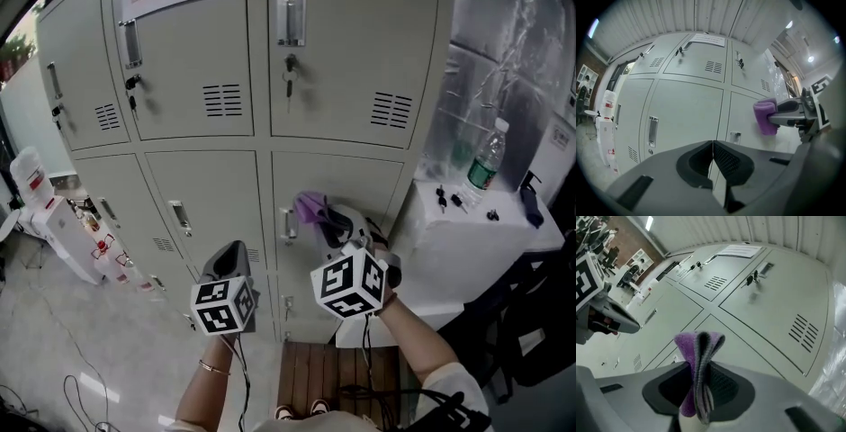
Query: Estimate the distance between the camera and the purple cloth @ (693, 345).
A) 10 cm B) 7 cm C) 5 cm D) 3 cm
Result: A
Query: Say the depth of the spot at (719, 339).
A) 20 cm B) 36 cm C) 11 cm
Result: C
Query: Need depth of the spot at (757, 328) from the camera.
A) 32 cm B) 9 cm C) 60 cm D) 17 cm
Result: D
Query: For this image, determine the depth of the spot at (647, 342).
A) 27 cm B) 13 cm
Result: A
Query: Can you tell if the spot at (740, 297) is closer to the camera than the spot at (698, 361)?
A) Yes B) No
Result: B
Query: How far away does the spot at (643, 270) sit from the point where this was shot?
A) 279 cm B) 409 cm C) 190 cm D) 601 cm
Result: A
